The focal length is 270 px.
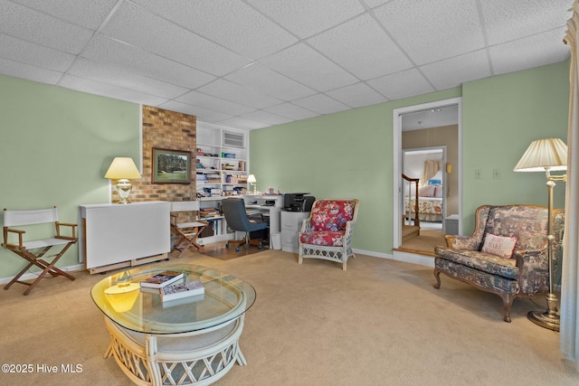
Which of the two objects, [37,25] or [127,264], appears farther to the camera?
[127,264]

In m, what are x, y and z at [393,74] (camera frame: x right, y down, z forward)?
(1.26, -1.43, 3.25)

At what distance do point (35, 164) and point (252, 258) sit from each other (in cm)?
311

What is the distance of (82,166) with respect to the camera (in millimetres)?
3801

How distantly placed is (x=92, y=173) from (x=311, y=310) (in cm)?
364

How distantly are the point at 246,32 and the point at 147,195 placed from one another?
10.7 ft

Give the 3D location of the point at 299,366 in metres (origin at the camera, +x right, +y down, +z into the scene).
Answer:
(0.07, 1.09, 1.69)

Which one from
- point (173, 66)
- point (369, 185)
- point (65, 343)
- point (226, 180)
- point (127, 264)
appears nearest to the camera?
point (65, 343)

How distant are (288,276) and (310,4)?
2.86m

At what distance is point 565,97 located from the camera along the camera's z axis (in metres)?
2.88

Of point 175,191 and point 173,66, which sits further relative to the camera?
point 175,191

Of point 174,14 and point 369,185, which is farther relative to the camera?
point 369,185

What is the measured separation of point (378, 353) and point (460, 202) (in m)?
2.60

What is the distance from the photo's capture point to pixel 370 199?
4.49 m

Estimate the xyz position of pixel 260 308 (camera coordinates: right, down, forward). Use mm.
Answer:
(-273, 1075, 2498)

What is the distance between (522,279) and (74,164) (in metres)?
5.28

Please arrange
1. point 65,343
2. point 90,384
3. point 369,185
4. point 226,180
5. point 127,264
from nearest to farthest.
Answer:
point 90,384 → point 65,343 → point 127,264 → point 369,185 → point 226,180

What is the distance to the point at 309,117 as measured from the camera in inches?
206

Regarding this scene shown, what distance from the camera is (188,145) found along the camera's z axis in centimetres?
500

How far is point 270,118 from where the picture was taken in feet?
17.4

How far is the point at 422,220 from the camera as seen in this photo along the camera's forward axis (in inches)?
315

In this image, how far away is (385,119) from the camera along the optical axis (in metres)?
4.29

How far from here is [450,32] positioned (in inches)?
92.5
